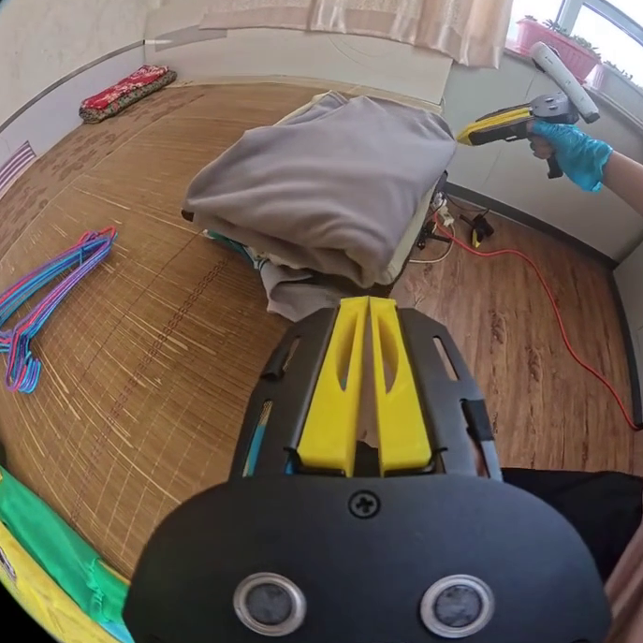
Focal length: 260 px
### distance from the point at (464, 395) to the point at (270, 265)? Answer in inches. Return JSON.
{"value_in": 12.4}

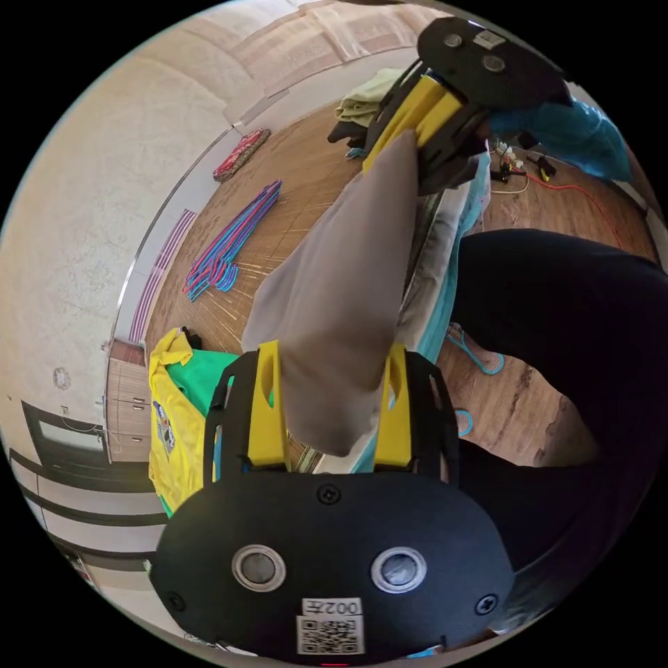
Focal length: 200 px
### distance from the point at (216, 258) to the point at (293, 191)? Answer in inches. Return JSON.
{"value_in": 10.9}

